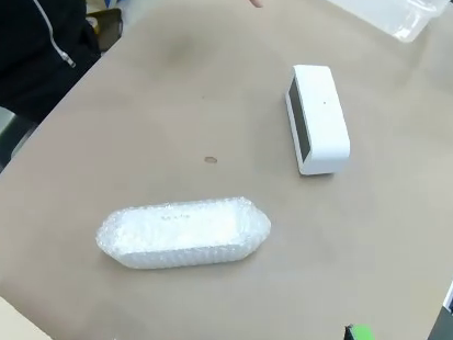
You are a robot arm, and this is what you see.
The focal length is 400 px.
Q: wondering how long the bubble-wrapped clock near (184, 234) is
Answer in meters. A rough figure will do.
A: 0.18 meters, roughly.
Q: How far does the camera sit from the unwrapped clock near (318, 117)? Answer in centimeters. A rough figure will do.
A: Approximately 44 centimeters.
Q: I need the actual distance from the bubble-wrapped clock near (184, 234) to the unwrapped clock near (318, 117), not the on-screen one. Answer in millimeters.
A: Close to 208 millimeters.
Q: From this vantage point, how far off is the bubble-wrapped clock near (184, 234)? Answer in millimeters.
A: I'd estimate 395 millimeters.
